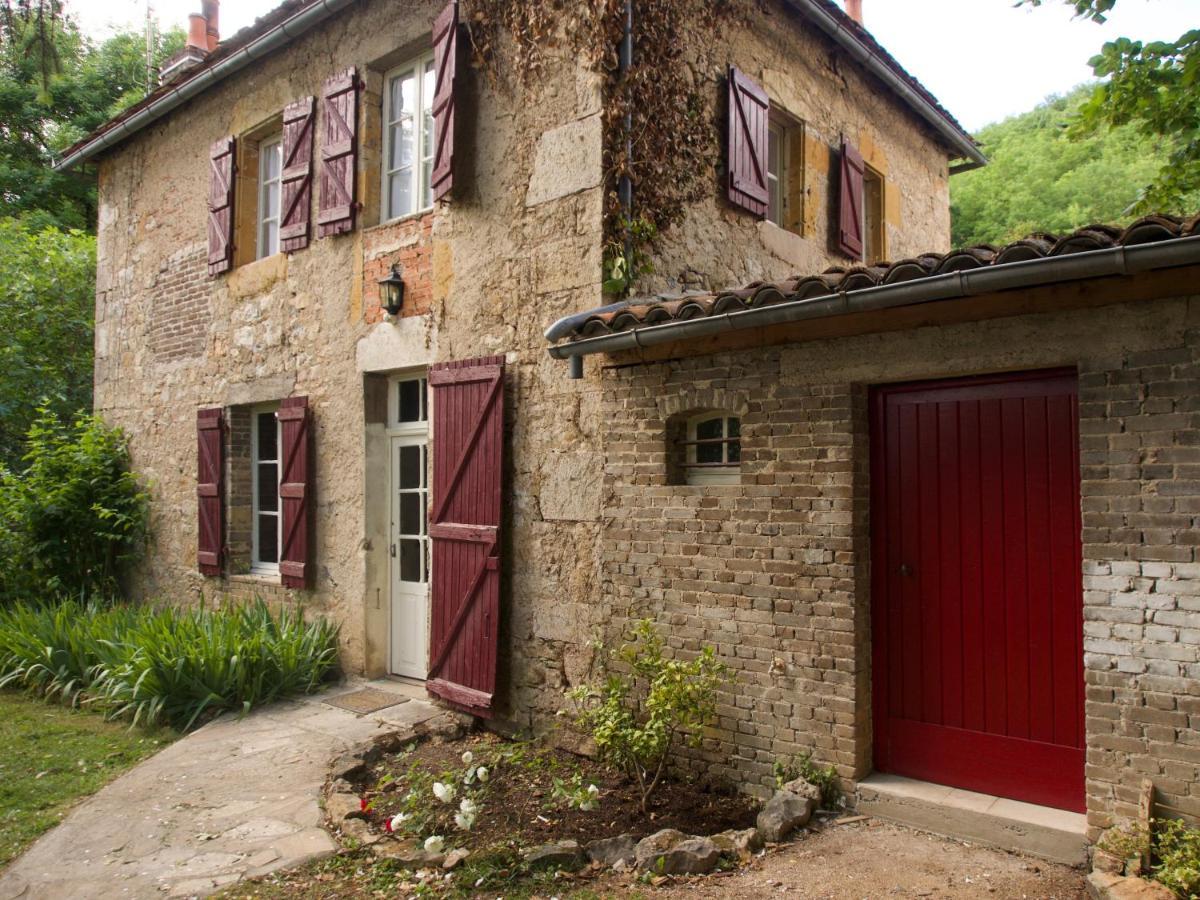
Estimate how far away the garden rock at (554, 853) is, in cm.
389.5
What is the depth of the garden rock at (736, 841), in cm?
391.8
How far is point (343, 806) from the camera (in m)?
4.58
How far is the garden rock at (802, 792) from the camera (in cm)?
423.8
